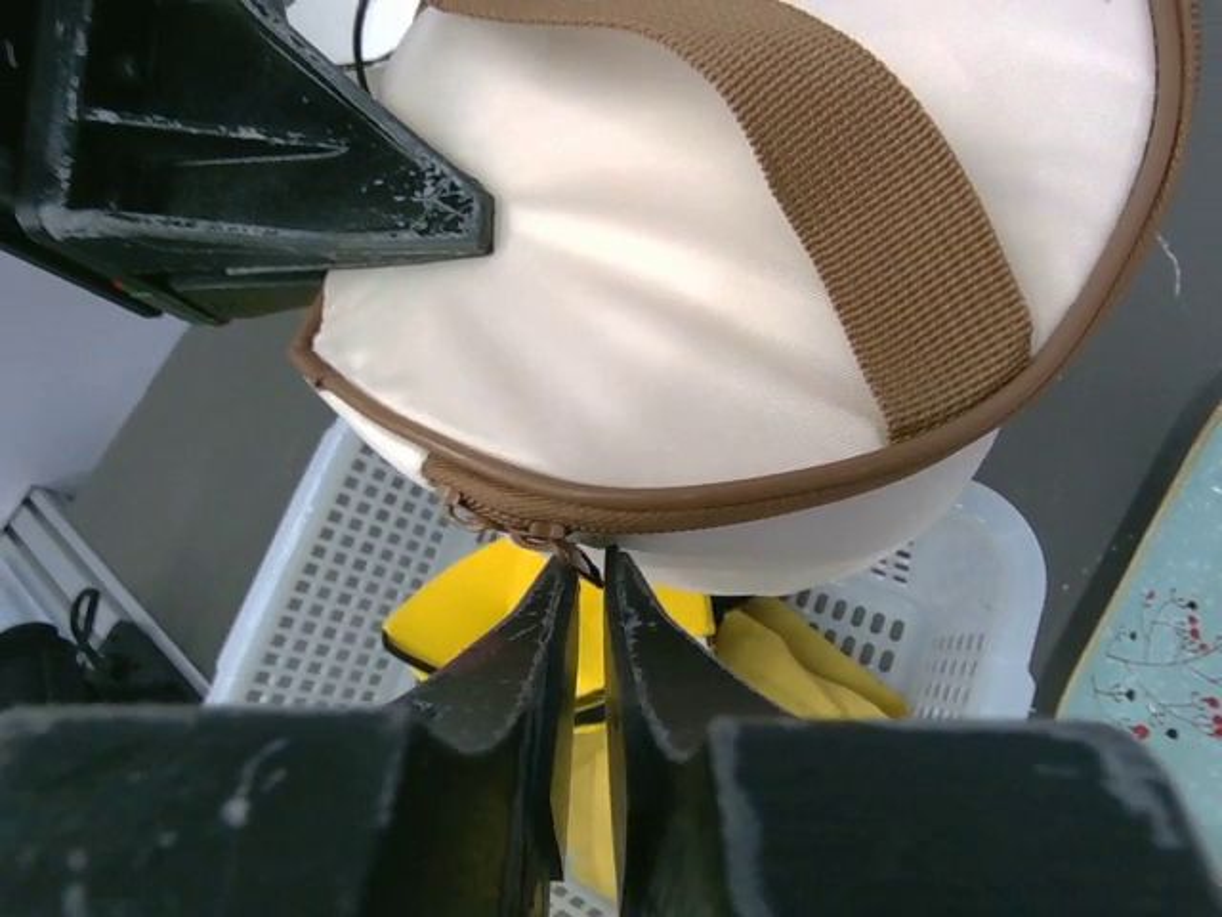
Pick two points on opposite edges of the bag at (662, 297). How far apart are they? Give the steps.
True span ≈ 14.3 cm
Edges: (321, 297), (1116, 297)
Span in pixels = 1116 - 321 = 795 px
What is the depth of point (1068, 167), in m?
0.118
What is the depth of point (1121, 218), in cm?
11.6
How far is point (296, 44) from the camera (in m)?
0.154
